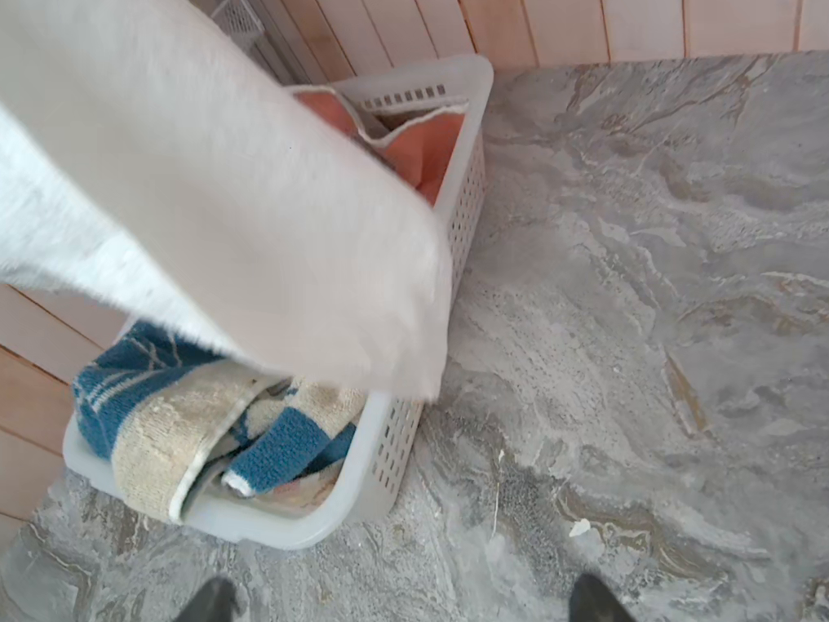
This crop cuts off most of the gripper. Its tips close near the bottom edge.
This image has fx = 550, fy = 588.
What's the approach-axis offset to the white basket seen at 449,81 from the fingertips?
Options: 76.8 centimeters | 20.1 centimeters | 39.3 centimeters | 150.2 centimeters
39.3 centimeters
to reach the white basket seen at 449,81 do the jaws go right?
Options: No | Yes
Yes
